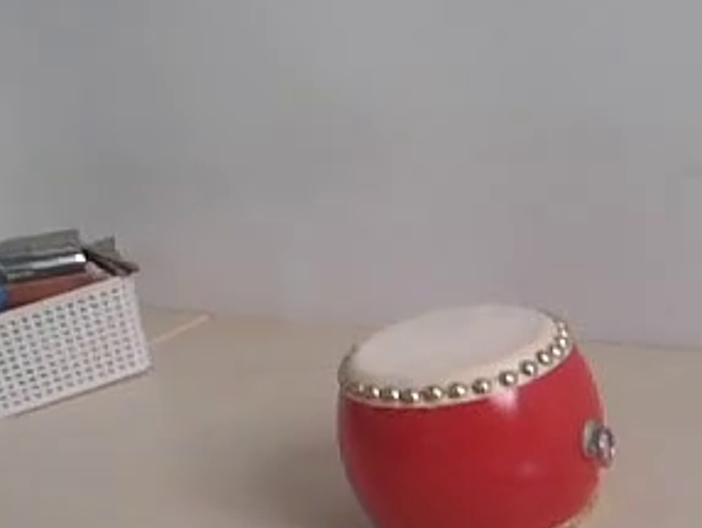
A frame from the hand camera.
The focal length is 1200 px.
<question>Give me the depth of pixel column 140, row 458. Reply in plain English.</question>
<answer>Maybe 857 millimeters.</answer>
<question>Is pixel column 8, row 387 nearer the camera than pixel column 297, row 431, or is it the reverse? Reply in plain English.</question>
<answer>The nearer one is pixel column 297, row 431.</answer>
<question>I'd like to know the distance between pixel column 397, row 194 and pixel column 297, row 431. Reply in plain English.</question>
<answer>Estimated: 216 millimeters.</answer>
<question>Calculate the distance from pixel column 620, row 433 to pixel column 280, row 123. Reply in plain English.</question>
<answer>Estimated: 417 millimeters.</answer>
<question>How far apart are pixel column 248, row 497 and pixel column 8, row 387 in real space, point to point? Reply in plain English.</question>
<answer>I'd say 346 millimeters.</answer>
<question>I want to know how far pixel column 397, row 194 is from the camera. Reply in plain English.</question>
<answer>Around 950 millimeters.</answer>
